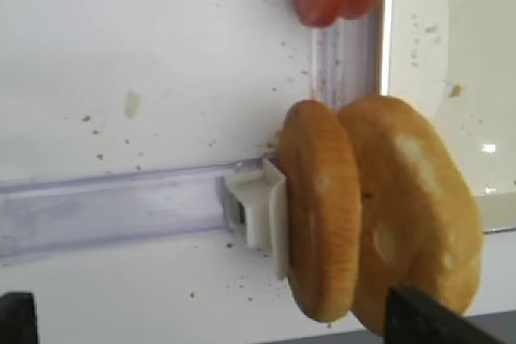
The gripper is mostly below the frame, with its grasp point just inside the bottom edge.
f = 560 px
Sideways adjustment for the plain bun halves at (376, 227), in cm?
Right by 6.5 cm.
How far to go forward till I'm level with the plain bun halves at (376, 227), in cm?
9.6 cm.
